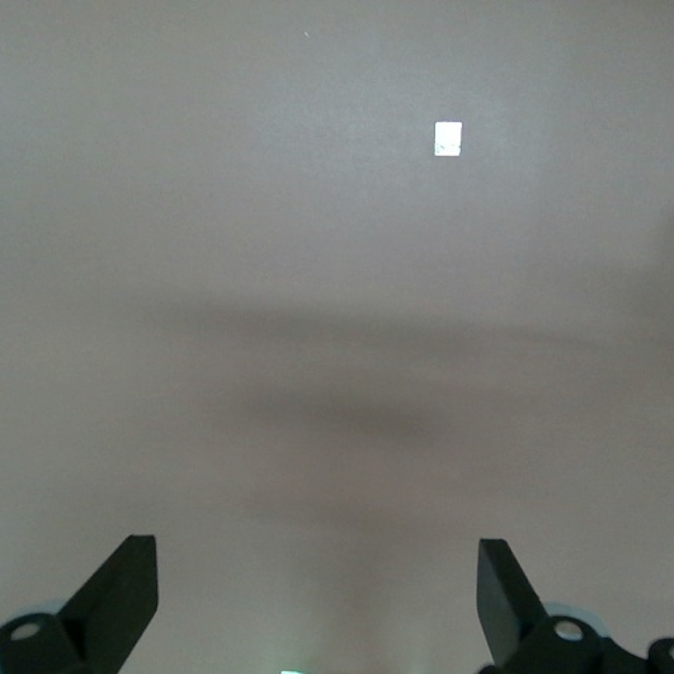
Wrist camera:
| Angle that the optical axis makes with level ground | 76 deg |
